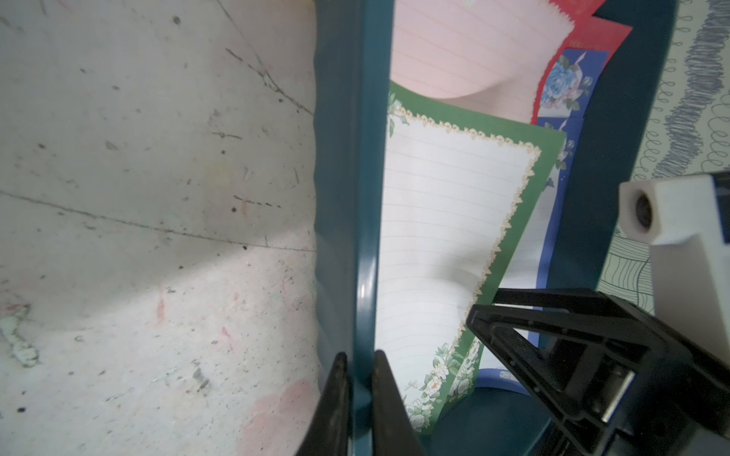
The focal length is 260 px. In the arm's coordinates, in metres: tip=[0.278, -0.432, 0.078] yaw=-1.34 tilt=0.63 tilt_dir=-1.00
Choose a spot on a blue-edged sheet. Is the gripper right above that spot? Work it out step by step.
Blue-edged sheet: pixel (547, 236)
Where the gripper would land: (299, 293)
Error right in the picture ≈ 0.215 m
Error up in the picture ≈ 0.001 m
Picture right, in the arm's axes = (cos(yaw), sin(yaw)) = (cos(-1.34), sin(-1.34)) = (0.229, -0.973)
Picture up, in the arm's axes = (-sin(yaw), cos(yaw)) = (0.973, 0.229)
Move = error right × picture right + error up × picture up = 0.215 × (0.229, -0.973) + 0.001 × (0.973, 0.229) = (0.050, -0.209) m
New position = tip + move = (0.278, -0.432) + (0.050, -0.209) = (0.328, -0.641) m
Distance to move = √(0.050² + (-0.209)²) = 0.215 m
Lined up (within 0.02 m)? 0.215 ≥ 0.02, so no
